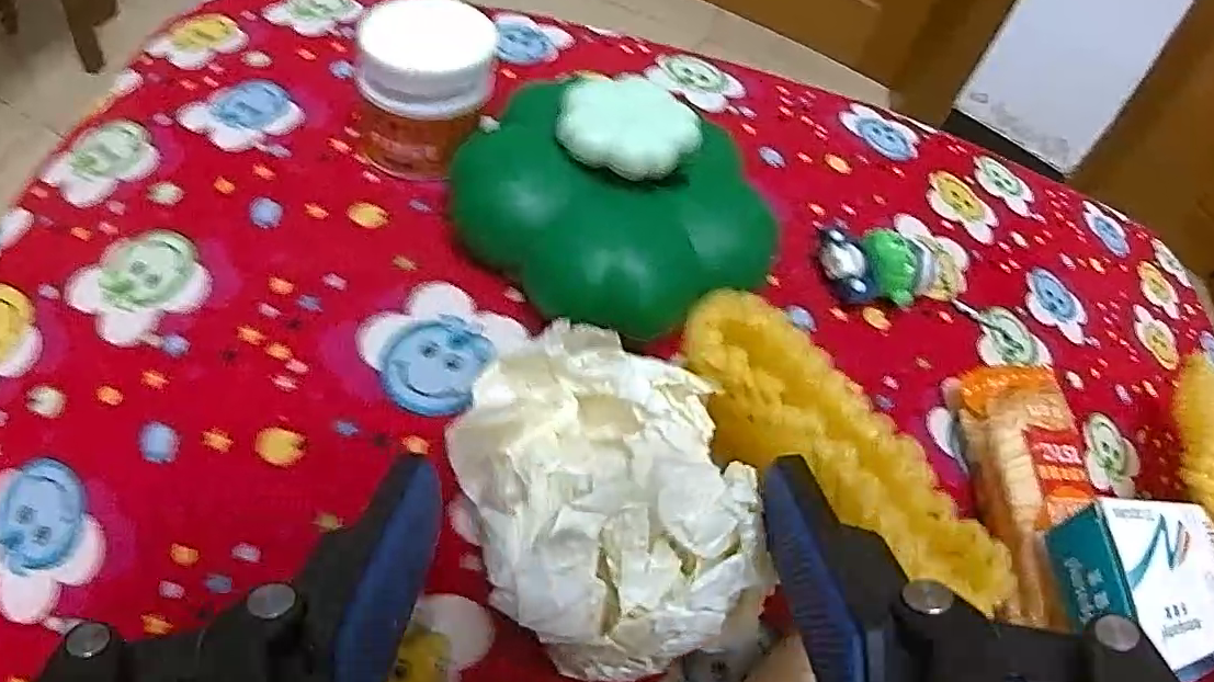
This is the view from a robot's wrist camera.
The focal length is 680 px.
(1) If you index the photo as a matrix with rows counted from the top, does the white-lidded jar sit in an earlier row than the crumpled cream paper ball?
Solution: yes
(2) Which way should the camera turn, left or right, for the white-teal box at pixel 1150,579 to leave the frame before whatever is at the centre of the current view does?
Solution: left
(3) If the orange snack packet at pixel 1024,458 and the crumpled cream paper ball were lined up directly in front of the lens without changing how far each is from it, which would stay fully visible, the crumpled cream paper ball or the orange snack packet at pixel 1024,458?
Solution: the crumpled cream paper ball
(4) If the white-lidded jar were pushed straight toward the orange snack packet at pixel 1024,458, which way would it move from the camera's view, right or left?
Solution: right
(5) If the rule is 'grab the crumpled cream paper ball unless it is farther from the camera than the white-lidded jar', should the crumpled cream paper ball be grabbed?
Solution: yes
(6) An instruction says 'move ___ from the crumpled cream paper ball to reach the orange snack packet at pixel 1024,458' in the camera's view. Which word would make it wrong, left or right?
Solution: left
